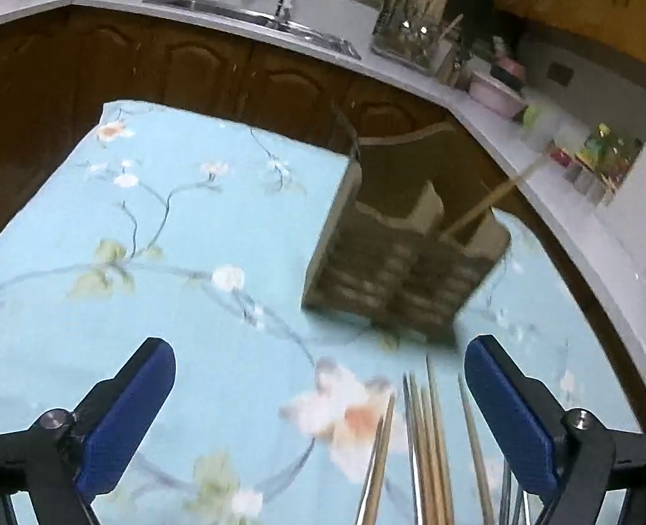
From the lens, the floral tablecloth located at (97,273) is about 0.29 m away.
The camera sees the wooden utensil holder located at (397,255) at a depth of 0.31 m.
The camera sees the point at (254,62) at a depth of 1.13 m.
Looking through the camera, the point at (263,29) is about 1.09 m away.
